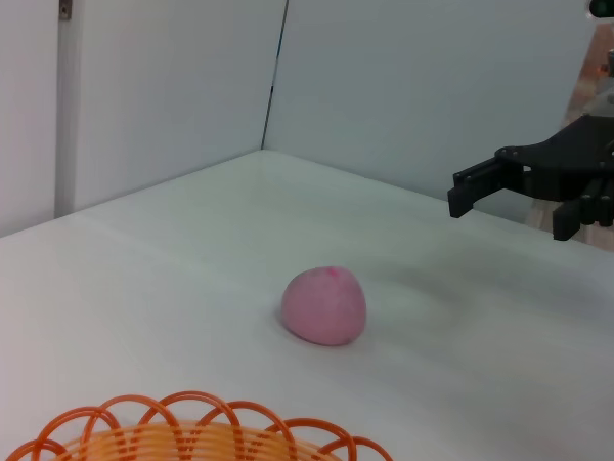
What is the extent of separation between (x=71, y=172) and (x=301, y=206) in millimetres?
261

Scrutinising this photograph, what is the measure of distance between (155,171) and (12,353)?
1.117ft

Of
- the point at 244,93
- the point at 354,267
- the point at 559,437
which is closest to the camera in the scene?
the point at 559,437

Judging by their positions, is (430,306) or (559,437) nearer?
(559,437)

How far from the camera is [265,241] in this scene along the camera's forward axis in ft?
2.02

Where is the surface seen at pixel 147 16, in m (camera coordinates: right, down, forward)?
(-0.153, -0.206, 0.602)

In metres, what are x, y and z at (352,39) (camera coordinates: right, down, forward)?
(0.061, -0.255, 0.838)

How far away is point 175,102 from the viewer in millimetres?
687

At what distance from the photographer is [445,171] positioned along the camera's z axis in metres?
0.85

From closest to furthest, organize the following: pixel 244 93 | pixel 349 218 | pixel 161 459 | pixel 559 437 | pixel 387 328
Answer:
1. pixel 161 459
2. pixel 559 437
3. pixel 387 328
4. pixel 349 218
5. pixel 244 93

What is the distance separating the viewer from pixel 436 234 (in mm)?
724

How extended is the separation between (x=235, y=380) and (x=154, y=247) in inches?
7.73

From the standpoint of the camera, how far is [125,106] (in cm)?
61.3

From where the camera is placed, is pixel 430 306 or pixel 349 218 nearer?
pixel 430 306

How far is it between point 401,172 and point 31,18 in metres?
0.52

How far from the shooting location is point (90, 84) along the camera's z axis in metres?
0.56

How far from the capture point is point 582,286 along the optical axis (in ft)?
2.18

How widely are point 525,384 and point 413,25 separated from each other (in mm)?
506

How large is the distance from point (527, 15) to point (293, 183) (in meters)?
0.34

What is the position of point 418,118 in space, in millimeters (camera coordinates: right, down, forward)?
(148, -150, 838)

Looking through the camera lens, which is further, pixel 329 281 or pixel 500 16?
pixel 500 16

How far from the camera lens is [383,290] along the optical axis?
0.56 metres

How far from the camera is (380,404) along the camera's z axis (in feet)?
1.34
